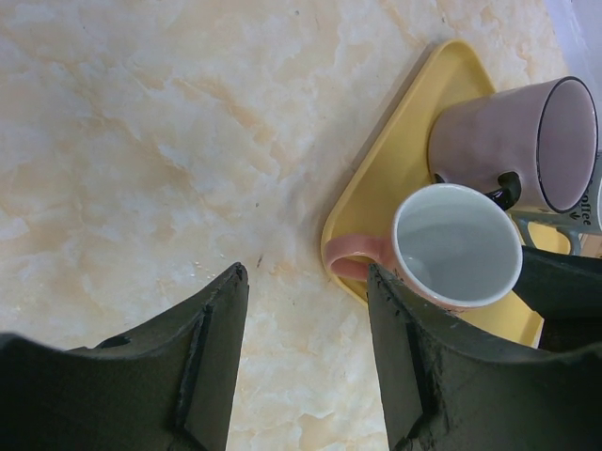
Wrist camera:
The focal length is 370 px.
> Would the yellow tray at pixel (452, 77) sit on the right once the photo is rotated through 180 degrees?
no
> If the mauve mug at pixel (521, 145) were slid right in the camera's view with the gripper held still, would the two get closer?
no
